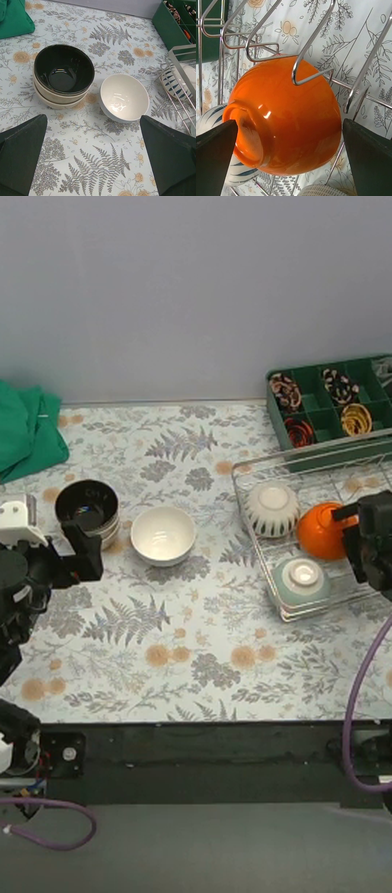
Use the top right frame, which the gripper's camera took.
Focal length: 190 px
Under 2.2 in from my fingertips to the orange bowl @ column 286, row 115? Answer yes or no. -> yes
